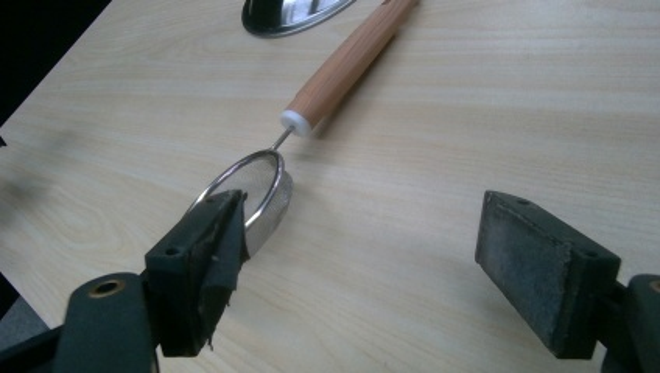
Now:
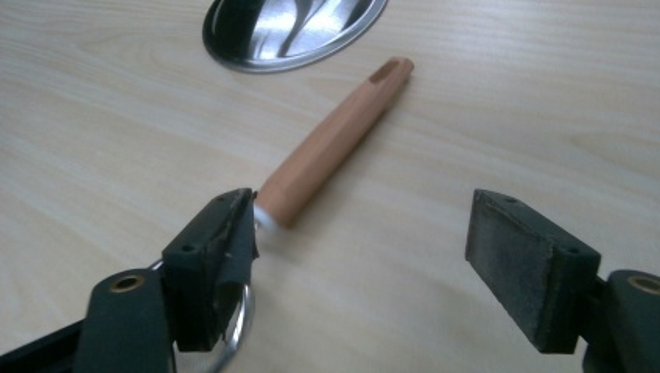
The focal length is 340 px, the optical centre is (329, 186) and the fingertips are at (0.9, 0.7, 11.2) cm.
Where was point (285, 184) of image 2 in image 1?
[313, 90]
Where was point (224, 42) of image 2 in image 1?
[260, 18]
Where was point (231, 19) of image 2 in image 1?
[262, 0]
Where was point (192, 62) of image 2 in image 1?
[235, 43]
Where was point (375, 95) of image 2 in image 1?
[388, 13]
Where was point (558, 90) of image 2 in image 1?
out of view
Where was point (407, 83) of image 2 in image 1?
[417, 4]
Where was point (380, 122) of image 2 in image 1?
[396, 40]
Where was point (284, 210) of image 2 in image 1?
[314, 111]
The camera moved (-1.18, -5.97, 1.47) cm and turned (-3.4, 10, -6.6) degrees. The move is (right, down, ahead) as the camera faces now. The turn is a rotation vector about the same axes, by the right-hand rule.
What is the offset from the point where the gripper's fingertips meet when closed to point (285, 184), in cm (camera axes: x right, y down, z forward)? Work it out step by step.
Same point in image 1: (313, 90)
Lens distortion: small
With the camera's turn undone = (313, 90) rotated by (3.4, -10, 6.6) degrees = (265, 61)
Shift in y = 61 - 184 = -123 px
Pixels from centre = 61 - 186 = -125 px
Depth = (focal length × move down - pixels from centre × move ahead) / shift = (340 × (-5.97) - (-125) × 1.47) / (-123) = (-2029.8 - (-183.75)) / (-123) = -1846.05 / (-123) = 15.0 cm
Right of the camera = (x - centre x) × depth / focal length = (285 - 329) × 15.0 / 340 = -1.9 cm
Down from the camera = (y - centre y) × depth / focal length = (184 - 186) × 15.0 / 340 = -0.1 cm
Offset = (right, down, depth) - fingertips = (-1.9, -0.1, 15.0) - (0.9, 0.7, 11.2) = (-2.8, -0.8, 3.8) cm
Is that point where the fingertips would close? no
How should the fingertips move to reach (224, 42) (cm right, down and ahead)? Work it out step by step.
Same point in image 1: (260, 18)
Lens distortion: small
With the camera's turn undone = (260, 18) rotated by (3.4, -10, 6.6) degrees = (215, -28)
Shift in y = -28 - 42 = -70 px
Pixels from centre = -28 - 186 = -214 px
Depth = (focal length × move down - pixels from centre × move ahead) / shift = (340 × (-5.97) - (-214) × 1.47) / (-70) = (-2029.8 - (-314.58)) / (-70) = -1715.22 / (-70) = 24.5 cm
Right of the camera = (x - centre x) × depth / focal length = (224 - 329) × 24.5 / 340 = -7.6 cm
Down from the camera = (y - centre y) × depth / focal length = (42 - 186) × 24.5 / 340 = -10.4 cm
Offset = (right, down, depth) - fingertips = (-7.6, -10.4, 24.5) - (0.9, 0.7, 11.2) = (-8.5, -11.1, 13.3) cm
Is that point where the fingertips would close? no
